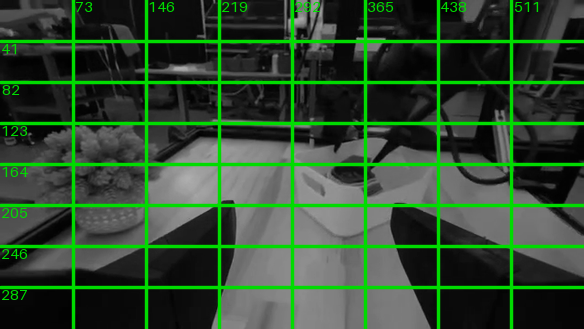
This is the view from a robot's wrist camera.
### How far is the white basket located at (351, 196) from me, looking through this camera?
0.375 meters.

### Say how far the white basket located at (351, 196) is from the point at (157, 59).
4.556 meters.

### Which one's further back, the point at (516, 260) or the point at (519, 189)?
The point at (519, 189).

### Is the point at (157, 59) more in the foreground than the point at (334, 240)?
No.

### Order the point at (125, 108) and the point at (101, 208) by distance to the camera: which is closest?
The point at (101, 208).

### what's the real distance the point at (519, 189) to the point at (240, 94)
3.656 meters.

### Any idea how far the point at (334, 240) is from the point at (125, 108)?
4.690 meters.

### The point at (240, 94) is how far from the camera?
3.881 meters.

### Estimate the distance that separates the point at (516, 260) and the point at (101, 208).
0.425 meters.

